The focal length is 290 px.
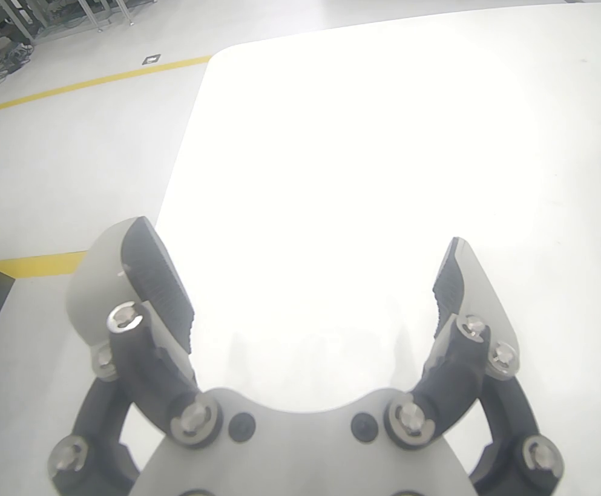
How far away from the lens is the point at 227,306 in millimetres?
246

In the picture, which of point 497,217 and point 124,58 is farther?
point 124,58

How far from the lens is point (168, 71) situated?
209.0cm

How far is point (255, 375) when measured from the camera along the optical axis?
0.705 feet

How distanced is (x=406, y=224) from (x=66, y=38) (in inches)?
181.11

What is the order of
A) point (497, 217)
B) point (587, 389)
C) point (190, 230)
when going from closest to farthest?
point (587, 389), point (497, 217), point (190, 230)

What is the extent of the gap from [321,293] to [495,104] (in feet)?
1.00

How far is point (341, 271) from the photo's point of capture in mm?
244

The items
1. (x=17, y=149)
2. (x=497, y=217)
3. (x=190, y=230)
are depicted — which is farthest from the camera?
(x=17, y=149)

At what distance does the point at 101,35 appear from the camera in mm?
2817

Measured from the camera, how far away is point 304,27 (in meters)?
2.06

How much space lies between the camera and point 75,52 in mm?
2710

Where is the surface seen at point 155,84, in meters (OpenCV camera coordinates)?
(-1.068, -1.191, 2.023)

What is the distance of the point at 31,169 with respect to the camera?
1782mm

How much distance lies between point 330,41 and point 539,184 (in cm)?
38.2

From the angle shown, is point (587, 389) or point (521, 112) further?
point (521, 112)

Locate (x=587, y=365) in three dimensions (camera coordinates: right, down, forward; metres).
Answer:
(0.187, 0.078, 0.176)

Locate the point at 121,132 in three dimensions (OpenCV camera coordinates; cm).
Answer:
(-114.3, -73.5, 178.4)

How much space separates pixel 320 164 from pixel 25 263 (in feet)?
5.71

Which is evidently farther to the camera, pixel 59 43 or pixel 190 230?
pixel 59 43

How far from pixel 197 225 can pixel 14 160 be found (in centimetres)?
252.1

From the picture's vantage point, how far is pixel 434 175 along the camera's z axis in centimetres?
27.6

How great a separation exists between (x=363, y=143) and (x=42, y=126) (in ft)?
9.11
